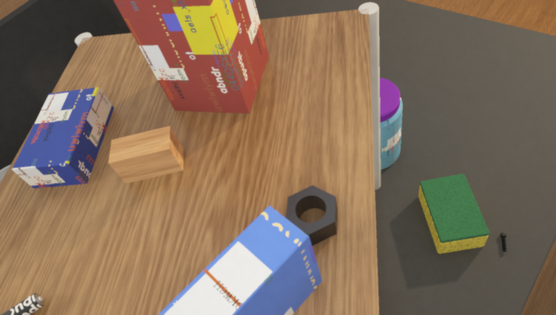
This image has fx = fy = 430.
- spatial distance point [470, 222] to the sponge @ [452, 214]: 2cm.
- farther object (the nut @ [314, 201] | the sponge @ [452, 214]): The sponge.
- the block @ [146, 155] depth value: 33cm.
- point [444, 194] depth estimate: 60cm.
